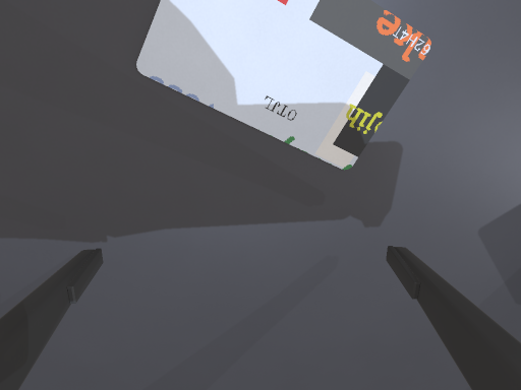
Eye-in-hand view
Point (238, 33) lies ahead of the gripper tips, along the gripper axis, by 6 mm.
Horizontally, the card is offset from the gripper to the right.
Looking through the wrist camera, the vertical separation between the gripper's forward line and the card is 66 mm up.
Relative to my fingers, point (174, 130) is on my left.
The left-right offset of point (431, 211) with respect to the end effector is 79 mm right.
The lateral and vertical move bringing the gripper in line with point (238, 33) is 2 mm left and 76 mm up.
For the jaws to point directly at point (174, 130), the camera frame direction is up.
